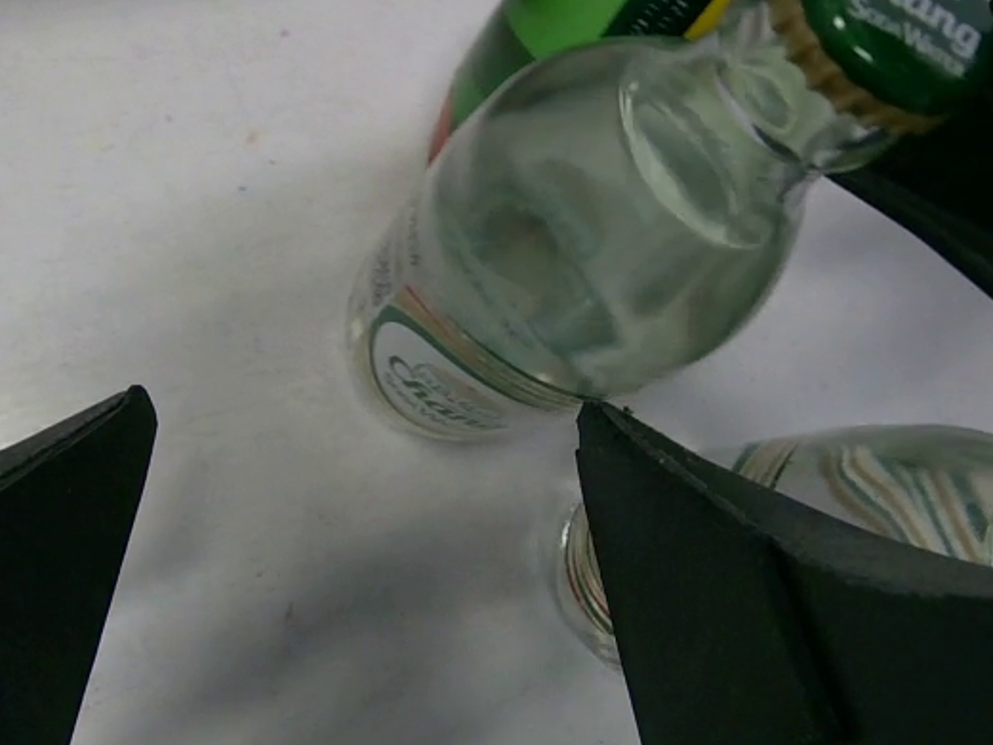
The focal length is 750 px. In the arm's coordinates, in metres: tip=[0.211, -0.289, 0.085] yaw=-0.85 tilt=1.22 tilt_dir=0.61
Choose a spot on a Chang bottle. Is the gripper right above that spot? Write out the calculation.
Chang bottle: at (921, 486)
Spot straight below the gripper: (296, 459)
Offset right in the image ≈ 0.119 m
Offset up in the image ≈ -0.011 m
Image right, in the arm's axes = (cos(yaw), sin(yaw)) = (cos(-0.85), sin(-0.85)) = (0.660, -0.751)
Image up, in the arm's axes = (-sin(yaw), cos(yaw)) = (0.751, 0.660)
Move = offset right × image right + offset up × image up = 0.119 × (0.660, -0.751) + (-0.011) × (0.751, 0.660) = (0.070, -0.097) m
Target = tip + move = (0.211, -0.289) + (0.070, -0.097) = (0.281, -0.386) m
Length of the move = √(0.070² + (-0.097)²) = 0.120 m
Lined up (within 0.02 m)? 0.120 ≥ 0.02, so no
